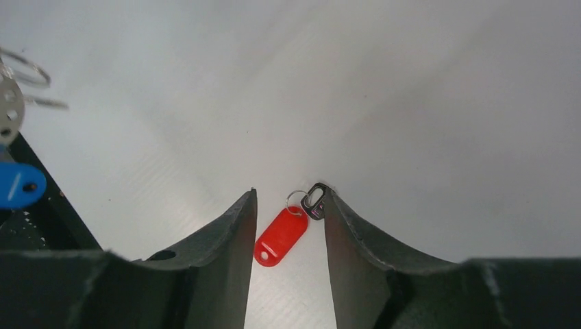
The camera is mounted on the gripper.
tool tip to the red key, distance please
Options: 6.5 cm | 4.0 cm
6.5 cm
